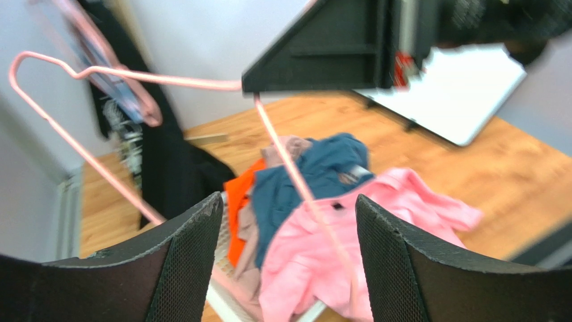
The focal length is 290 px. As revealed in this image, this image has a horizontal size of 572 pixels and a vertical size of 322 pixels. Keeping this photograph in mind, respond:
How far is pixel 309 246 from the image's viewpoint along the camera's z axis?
480 mm

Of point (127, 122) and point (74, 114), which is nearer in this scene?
point (127, 122)

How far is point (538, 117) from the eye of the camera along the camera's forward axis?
0.753 metres

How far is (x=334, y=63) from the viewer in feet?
0.563

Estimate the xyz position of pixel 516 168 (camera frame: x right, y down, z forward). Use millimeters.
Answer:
(544, 12, 688)

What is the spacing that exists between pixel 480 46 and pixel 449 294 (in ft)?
0.545

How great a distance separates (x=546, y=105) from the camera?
0.730 meters

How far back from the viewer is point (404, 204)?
1.585 feet

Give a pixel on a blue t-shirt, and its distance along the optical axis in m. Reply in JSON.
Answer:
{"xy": [322, 168], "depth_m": 0.559}

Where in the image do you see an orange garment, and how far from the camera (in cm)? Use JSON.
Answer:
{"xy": [238, 208], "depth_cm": 54.8}

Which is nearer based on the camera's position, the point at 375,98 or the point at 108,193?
the point at 108,193

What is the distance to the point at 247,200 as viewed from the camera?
550 mm

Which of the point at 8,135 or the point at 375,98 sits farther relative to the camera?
the point at 375,98

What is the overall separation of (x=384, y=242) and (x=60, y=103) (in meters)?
0.832

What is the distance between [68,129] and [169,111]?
520 mm

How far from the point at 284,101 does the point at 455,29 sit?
804mm

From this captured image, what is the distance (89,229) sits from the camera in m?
0.624

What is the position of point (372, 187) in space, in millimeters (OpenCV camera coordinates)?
(144, 42, 509)

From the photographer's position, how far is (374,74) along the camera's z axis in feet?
0.543
